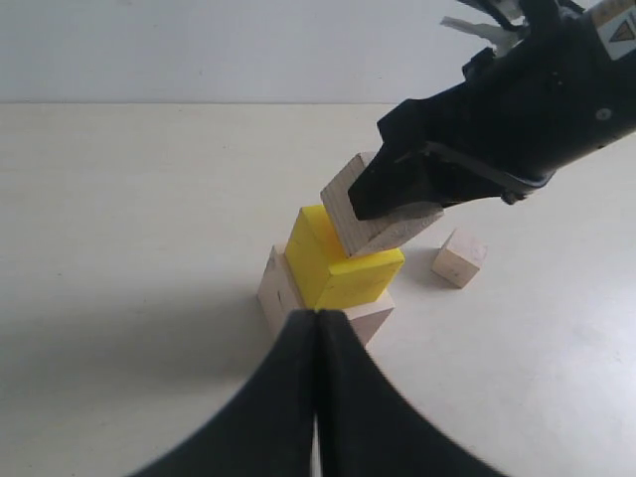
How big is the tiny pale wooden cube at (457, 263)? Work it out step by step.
True span ~ 5.4 cm
Edge pixels: (447, 280), (474, 237)
Span in pixels = sqrt((474 - 447)**2 + (280 - 237)**2) = 51 px
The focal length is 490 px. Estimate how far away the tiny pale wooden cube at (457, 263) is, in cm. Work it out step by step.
Distance from the camera = focal length * true span / span in pixels = 490 * 5.4 / 51 = 51.9 cm
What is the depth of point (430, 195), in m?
0.262
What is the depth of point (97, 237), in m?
0.455
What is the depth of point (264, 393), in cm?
7.9
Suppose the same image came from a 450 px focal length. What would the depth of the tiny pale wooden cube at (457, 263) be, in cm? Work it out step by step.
Distance from the camera = focal length * true span / span in pixels = 450 * 5.4 / 51 = 47.6 cm
